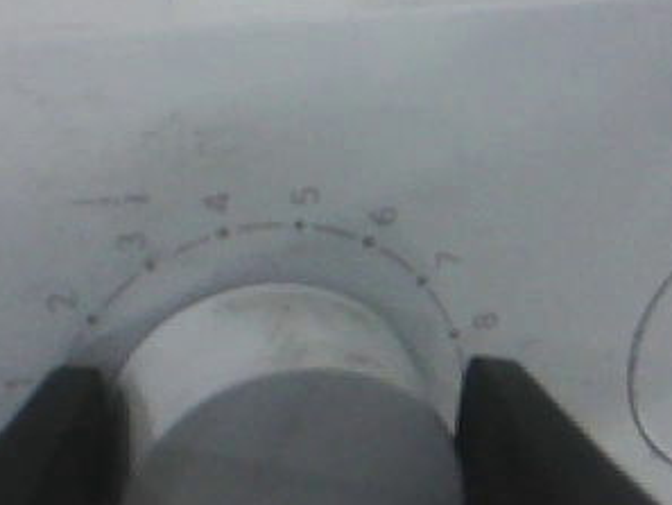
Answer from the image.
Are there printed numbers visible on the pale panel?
Yes, there are.

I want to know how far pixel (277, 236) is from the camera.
Looking through the camera, pixel (277, 236) is about 12.2 centimeters away.

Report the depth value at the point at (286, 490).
In this image, the depth of the point at (286, 490) is roughly 11.3 centimeters.

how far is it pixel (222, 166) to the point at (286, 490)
The direct distance between pixel (222, 166) and the point at (286, 490) works out to 3.3 centimeters.

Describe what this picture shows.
A close-up of a pale panel with a round knob between two dark gripper fingers, and a numbered scale curving around the knob.

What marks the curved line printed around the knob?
It is a broken arc with dark dots along it, each next to a number.

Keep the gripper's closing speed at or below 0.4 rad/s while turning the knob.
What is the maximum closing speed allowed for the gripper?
0.4 rad/s

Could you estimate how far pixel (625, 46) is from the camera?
The range from the camera to pixel (625, 46) is 12.5 centimeters.

